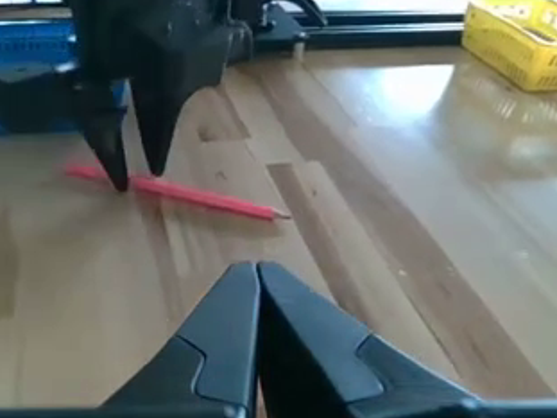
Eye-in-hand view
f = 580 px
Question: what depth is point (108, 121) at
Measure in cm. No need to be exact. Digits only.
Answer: 32

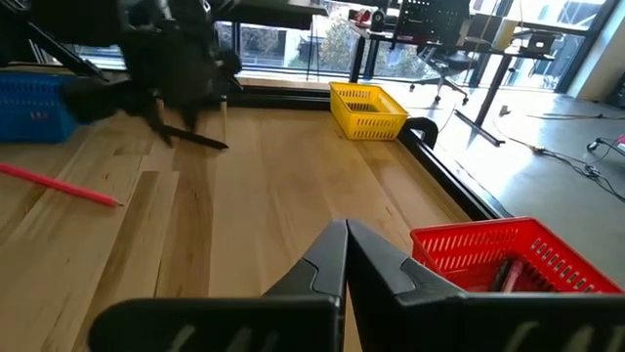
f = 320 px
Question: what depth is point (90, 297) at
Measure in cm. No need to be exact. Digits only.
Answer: 25

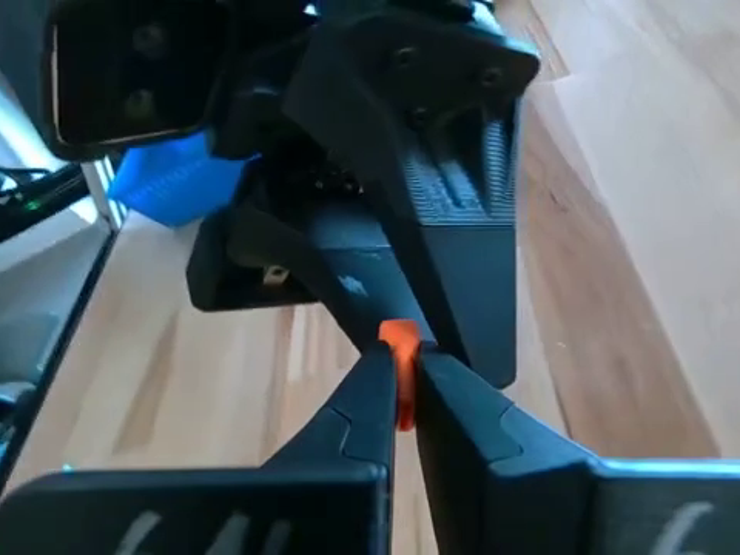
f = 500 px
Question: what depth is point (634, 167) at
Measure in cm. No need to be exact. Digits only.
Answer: 24

